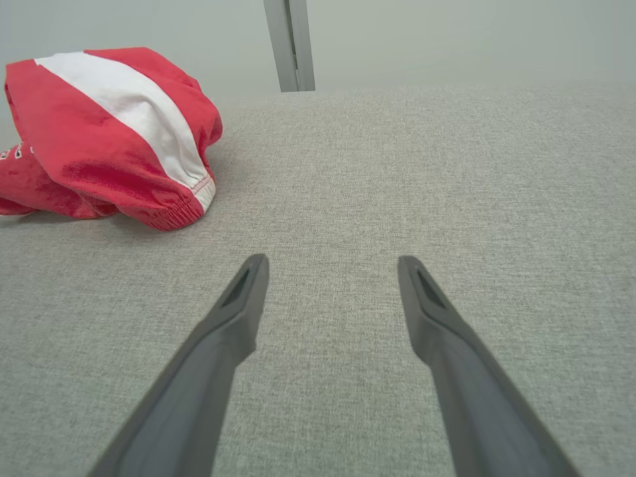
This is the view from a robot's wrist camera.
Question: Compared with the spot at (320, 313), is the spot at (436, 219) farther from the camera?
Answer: yep

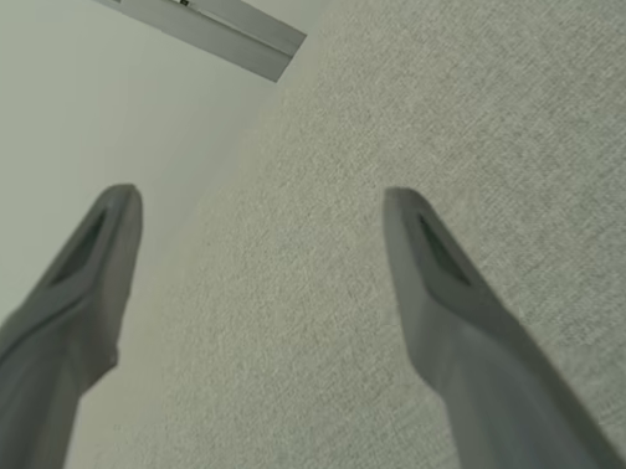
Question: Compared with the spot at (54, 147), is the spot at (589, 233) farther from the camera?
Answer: nope

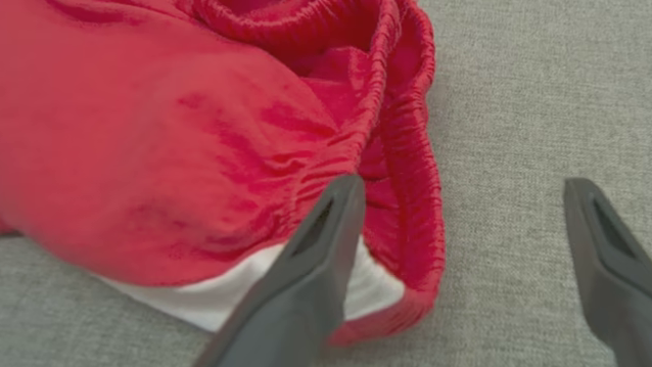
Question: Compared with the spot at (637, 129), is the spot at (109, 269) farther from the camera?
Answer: nope

